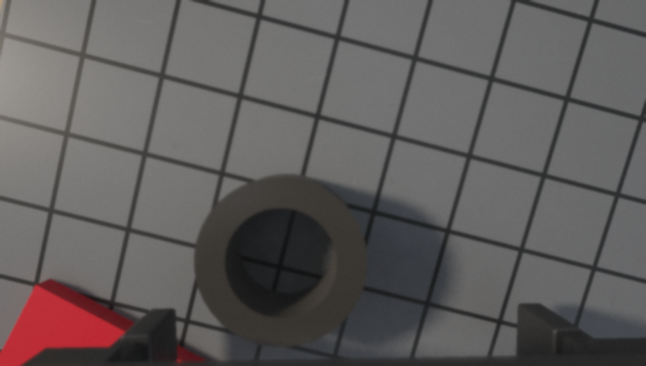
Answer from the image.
For my depth test, please say which of the spot at pixel x=311, y=329 and the spot at pixel x=506, y=348 is the farther object. Use a full sentence.
Between the spot at pixel x=506, y=348 and the spot at pixel x=311, y=329, the one that lies farther from the camera is the spot at pixel x=506, y=348.
Quick sanity check: the spot at pixel x=38, y=342 more than 8 centimeters out from the camera? Answer yes or no.
yes
The spot at pixel x=481, y=117 is how far from the camera? Use a full sentence.
The photo places the spot at pixel x=481, y=117 at a depth of 12 centimeters.
Does the spot at pixel x=96, y=85 lie beyond 20 centimeters of the camera? Answer yes or no.
no
I'd like to know the distance between the spot at pixel x=38, y=342 and the spot at pixel x=506, y=348. Use a full sentence.
Taking depth into account, the spot at pixel x=38, y=342 and the spot at pixel x=506, y=348 are 16 centimeters apart.
Distance from the spot at pixel x=311, y=329 to the spot at pixel x=87, y=216? Use a full sentence.
Between the spot at pixel x=87, y=216 and the spot at pixel x=311, y=329, the distance is 8 centimeters.
